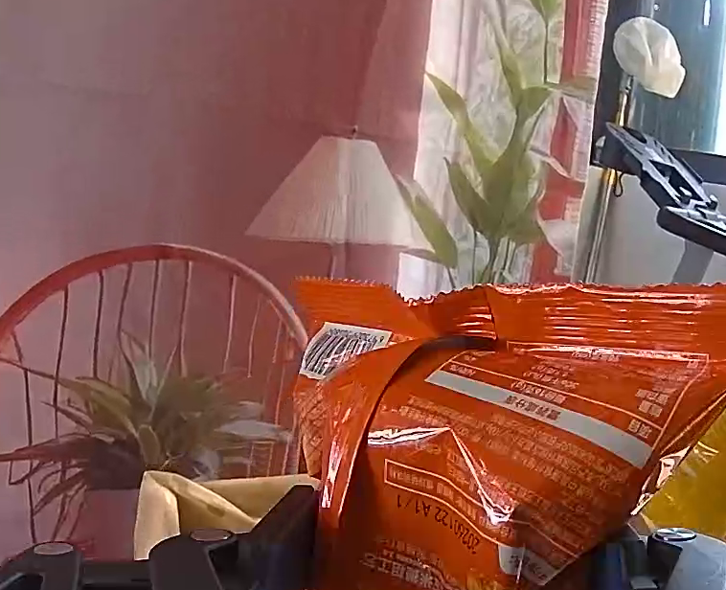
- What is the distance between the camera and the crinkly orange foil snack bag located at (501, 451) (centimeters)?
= 11.5
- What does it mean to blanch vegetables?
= Boil briefly, then cool in ice water
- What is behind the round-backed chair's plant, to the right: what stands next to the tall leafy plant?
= A lamp with a white shade
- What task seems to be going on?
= A gripper seems to be picking up or moving a packet.
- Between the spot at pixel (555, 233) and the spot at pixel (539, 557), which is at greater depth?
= spot at pixel (555, 233)
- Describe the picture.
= A shiny orange-red packet with printed text and a barcode is held up close by black gripper parts, in front of a pinkish backdrop with a chair, plants and a lamp.
